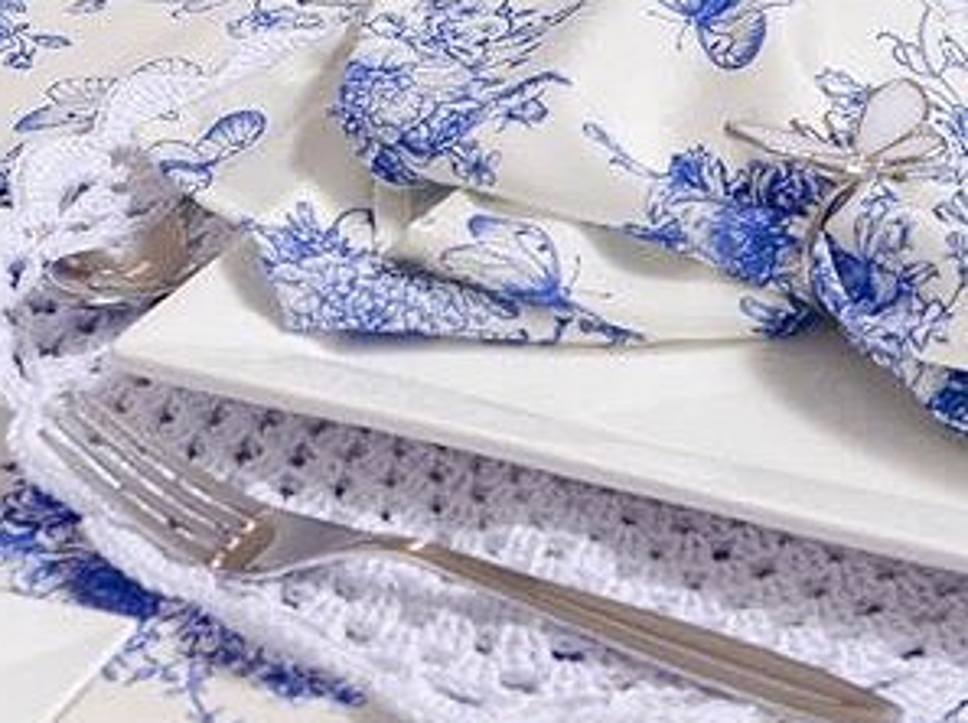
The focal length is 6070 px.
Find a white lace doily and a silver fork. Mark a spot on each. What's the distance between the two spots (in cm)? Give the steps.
White lace doily: pixel (656, 542), depth ≈ 141.0 cm
Silver fork: pixel (308, 538), depth ≈ 140.0 cm
Difference in the image plane ≈ 8.0 cm
Depth difference = 141.0 - 140.0 = 1.0 cm
Total distance = sqrt(difference in the image plane^2 + depth difference^2) = sqrt(8.0^2 + 1.0^2) = 8.1 cm
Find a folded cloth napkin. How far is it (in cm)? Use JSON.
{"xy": [705, 177], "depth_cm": 147.3}
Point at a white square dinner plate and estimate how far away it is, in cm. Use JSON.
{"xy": [819, 411], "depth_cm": 143.5}
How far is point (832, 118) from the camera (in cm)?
147.4
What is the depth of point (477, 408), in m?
1.423
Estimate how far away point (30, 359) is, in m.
1.473
